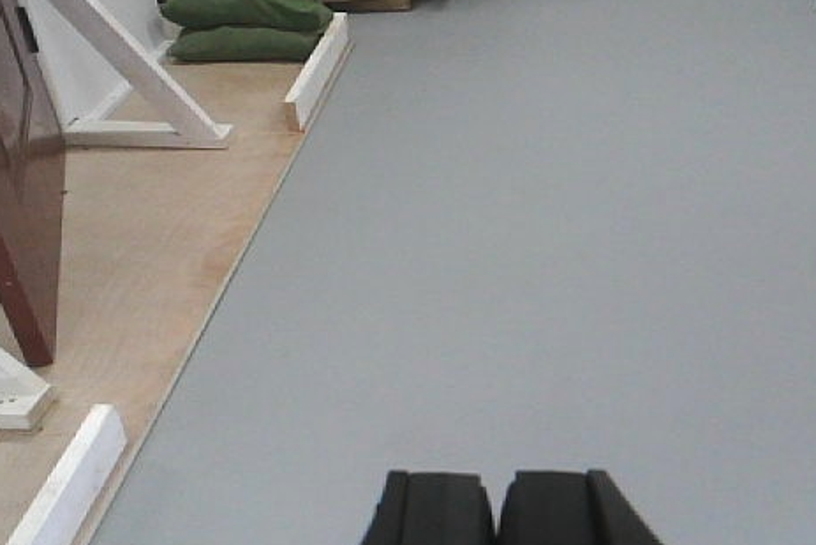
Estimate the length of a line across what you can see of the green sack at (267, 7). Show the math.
Actual span ≈ 48.1 cm
Opposite edges: (163, 3), (330, 10)
Span in pixels = √((330 − 163)² + (10 − 3)²) = 167 px
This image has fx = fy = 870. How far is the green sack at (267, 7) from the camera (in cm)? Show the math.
Distance = focal length × actual span / span in pixels = 870 × 48.1 / 167 = 250.6 cm
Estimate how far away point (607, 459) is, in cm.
131.5
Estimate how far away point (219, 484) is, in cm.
130.0
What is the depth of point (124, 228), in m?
1.864
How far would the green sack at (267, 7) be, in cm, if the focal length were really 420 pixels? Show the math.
Distance = focal length × actual span / span in pixels = 420 × 48.1 / 167 = 121.0 cm
